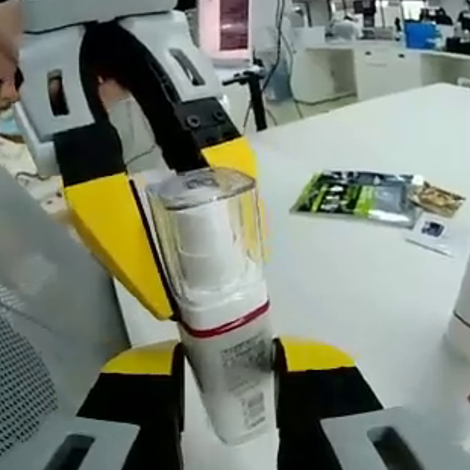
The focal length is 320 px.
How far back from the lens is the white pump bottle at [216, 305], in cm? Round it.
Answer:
The camera is 9 cm from the white pump bottle at [216, 305].
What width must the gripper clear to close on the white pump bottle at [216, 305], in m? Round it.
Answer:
I'd put it at 0.03 m.
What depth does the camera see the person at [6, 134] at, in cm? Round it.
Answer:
About 73 cm.
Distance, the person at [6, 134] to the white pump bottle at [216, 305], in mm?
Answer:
That's roughly 915 mm.
